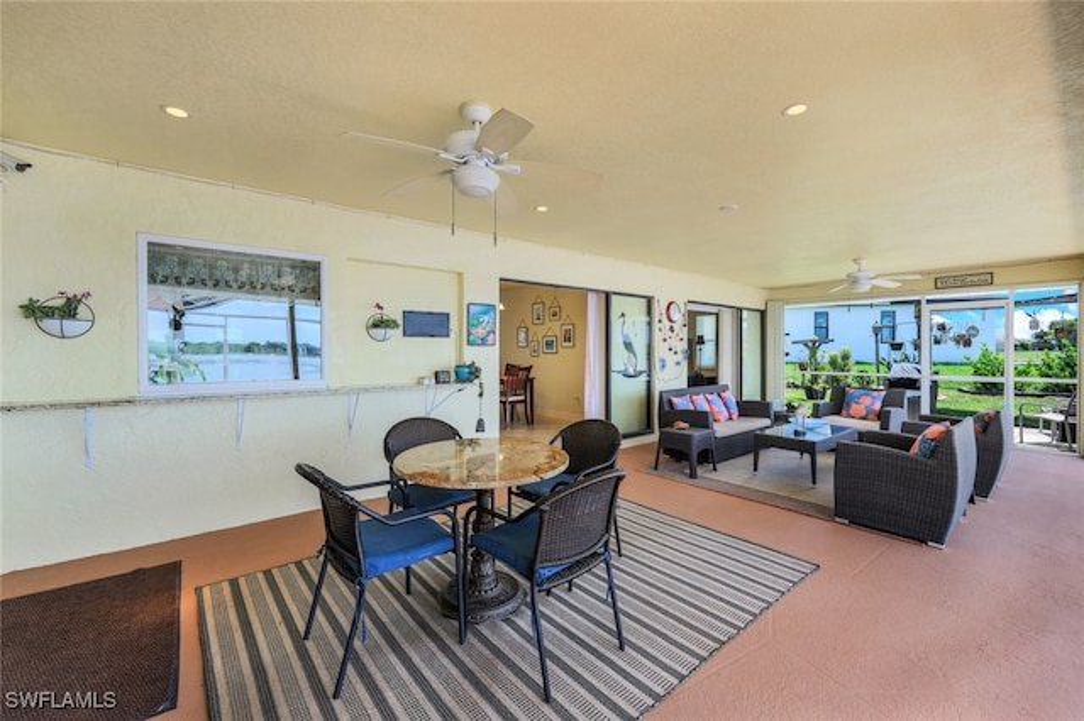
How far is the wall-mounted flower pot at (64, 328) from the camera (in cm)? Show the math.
Edges: (35, 324), (93, 326)
Physical size ≈ 35.0 cm
Apparent size = √((93 - 35)² + (326 - 324)²) = 58 px
Focal length ≈ 460 px
Distance = focal length × physical size / apparent size = 460 × 35.0 / 58 = 277.6 cm
